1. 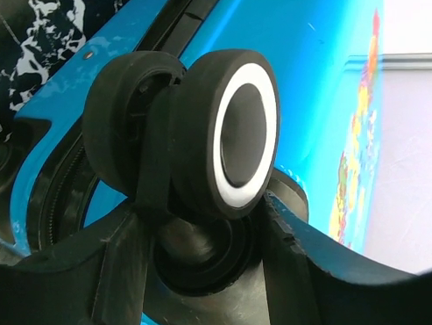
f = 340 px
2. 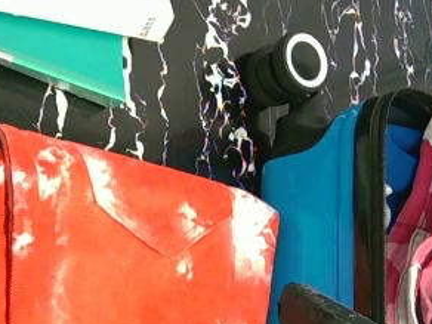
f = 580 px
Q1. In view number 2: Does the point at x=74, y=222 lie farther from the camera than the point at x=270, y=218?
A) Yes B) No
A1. B

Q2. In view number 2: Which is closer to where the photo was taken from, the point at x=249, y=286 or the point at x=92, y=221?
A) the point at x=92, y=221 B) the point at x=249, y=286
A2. A

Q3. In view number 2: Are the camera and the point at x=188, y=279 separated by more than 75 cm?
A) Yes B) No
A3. B

